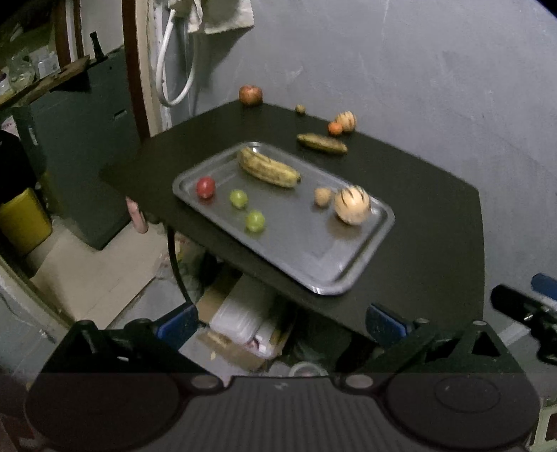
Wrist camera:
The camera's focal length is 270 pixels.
From where the picture was taken, the red fruit at (205, 187) is about 37.8 centimetres away.
Relative to the camera, the black table at (439, 226) sits at a depth of 39.7 centimetres.
The 3D distance between the apple at (250, 95) and the black table at (439, 226) comes to 54.9 centimetres.
Measured from the camera, the farther of the small brown fruit at (322, 196) and the steel tray at (361, 269) is the small brown fruit.
The depth of the banana at (269, 167) is 40.8 centimetres.
The difference in camera distance, the striped tan fruit at (352, 205) minus the surface at (168, 425), is 30.3 centimetres.
The scene depth at the orange fruit at (335, 127) is 55.7 centimetres.
From the viewpoint of this photo, the apple at (250, 95) is 63.6 centimetres away.
